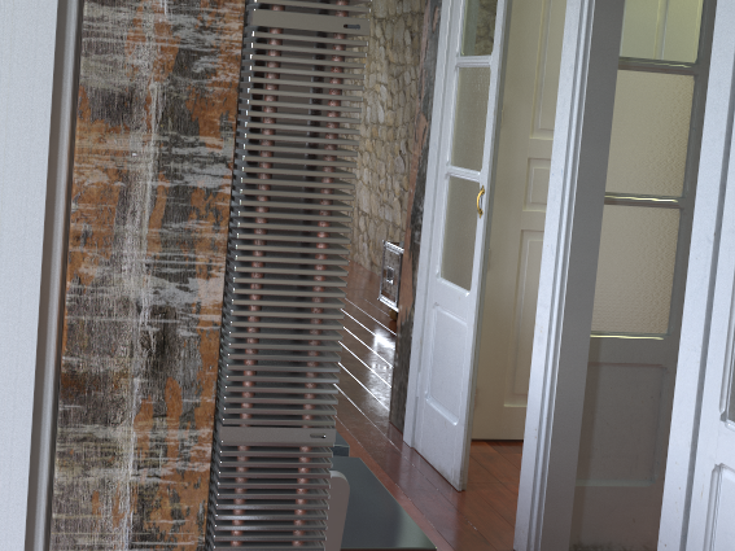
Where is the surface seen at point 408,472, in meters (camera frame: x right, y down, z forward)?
(0.15, 0.76, 4.55)

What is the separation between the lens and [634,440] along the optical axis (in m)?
3.94

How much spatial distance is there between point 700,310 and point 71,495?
6.92 feet

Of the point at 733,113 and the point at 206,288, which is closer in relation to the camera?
the point at 206,288

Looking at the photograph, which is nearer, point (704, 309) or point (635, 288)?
point (704, 309)

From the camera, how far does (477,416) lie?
503 cm

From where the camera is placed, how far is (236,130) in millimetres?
1088

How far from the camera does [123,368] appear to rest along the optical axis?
1095mm

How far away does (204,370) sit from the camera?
1.12 m

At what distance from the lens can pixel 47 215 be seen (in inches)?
42.2

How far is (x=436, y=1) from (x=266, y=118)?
391 cm

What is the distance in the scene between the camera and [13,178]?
105cm

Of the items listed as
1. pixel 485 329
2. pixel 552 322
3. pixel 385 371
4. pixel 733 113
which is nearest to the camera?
pixel 733 113

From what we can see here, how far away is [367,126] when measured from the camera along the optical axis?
9.96 metres

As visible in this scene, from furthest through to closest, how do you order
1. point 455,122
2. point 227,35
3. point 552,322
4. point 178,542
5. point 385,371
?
point 385,371 > point 455,122 > point 552,322 > point 178,542 > point 227,35

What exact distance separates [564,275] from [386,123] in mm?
5938

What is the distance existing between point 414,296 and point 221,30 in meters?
3.93

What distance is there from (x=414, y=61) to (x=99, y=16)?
7919mm

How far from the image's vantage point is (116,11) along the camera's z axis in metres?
1.04

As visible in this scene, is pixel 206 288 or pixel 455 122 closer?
pixel 206 288

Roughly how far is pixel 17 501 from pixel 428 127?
391 cm

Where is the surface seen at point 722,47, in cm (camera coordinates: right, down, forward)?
(85, -55, 284)

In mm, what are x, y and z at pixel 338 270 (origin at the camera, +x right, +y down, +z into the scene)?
(-28, -5, 1121)
